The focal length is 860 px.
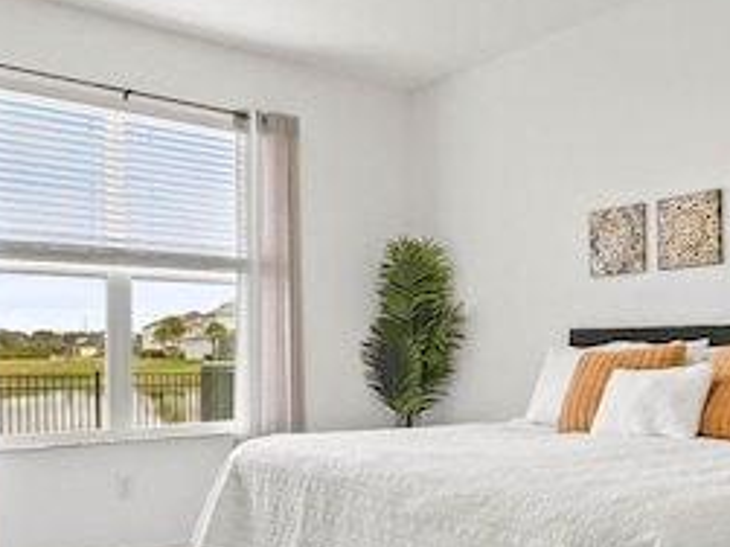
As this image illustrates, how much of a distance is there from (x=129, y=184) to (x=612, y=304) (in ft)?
8.62

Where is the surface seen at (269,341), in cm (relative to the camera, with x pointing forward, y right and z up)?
(500, -54, -41)

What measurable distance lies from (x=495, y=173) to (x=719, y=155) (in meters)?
1.51

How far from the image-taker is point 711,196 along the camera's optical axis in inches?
154

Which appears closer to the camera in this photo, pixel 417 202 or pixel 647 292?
pixel 647 292

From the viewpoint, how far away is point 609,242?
4372 mm

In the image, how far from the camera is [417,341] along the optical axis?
5.29 m

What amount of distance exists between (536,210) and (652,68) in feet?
3.25

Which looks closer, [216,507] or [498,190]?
[216,507]

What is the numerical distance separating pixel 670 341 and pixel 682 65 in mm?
1321

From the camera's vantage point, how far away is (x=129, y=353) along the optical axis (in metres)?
4.73

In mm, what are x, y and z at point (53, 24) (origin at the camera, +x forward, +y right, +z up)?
(4587, -1518, 1195)

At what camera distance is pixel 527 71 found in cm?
501

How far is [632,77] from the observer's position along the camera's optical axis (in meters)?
4.37

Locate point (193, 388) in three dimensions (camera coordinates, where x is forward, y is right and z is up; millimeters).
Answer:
(4936, -967, -675)

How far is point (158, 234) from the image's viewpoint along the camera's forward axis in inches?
190

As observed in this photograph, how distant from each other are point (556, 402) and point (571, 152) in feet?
5.03

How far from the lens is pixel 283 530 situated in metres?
2.69

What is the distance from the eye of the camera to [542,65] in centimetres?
491

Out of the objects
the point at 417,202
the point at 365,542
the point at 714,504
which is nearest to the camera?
the point at 714,504

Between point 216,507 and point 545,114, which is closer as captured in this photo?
point 216,507

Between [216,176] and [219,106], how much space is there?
1.26 feet

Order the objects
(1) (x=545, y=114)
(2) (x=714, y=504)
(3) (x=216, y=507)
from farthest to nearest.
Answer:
(1) (x=545, y=114) → (3) (x=216, y=507) → (2) (x=714, y=504)
